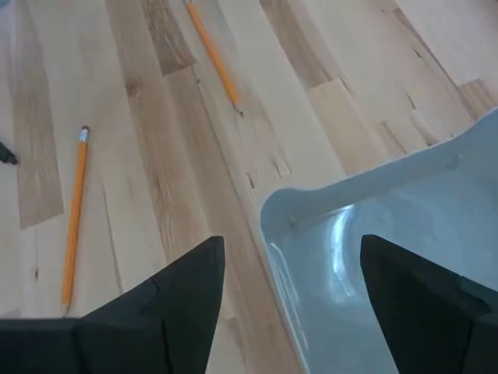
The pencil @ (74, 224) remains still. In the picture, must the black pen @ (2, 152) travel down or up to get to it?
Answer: down
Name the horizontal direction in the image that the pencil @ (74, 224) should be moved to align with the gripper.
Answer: right
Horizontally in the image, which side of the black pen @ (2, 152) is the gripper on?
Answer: right
